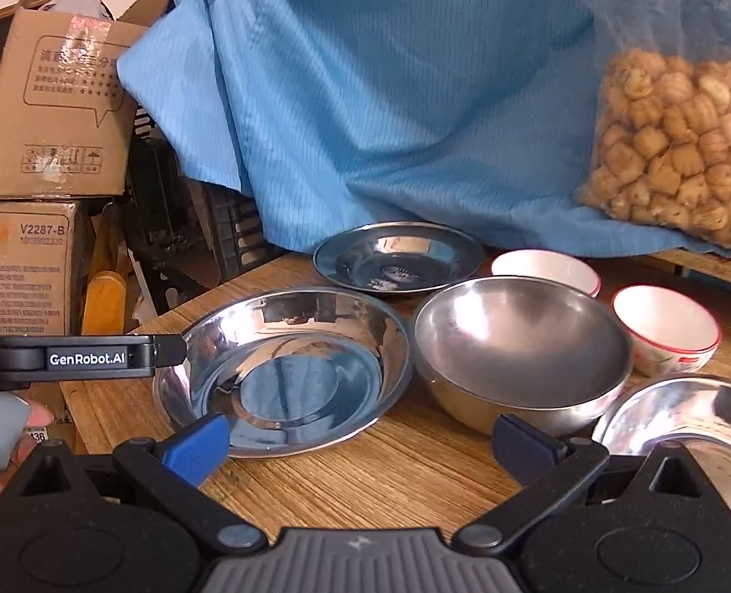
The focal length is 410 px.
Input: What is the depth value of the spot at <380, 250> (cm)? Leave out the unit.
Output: 41.5
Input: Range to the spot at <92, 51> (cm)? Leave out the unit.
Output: 28.9
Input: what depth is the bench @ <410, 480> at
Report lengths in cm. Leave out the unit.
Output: 18.9
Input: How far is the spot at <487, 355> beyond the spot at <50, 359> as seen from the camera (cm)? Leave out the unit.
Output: 9.6
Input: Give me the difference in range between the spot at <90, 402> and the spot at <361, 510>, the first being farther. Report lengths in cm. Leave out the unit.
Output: 7.4
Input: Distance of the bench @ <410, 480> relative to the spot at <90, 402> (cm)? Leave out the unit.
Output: 23.7
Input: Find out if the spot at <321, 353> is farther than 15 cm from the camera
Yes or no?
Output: Yes
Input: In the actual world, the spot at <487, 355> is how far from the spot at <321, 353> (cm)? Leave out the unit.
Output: 11.1
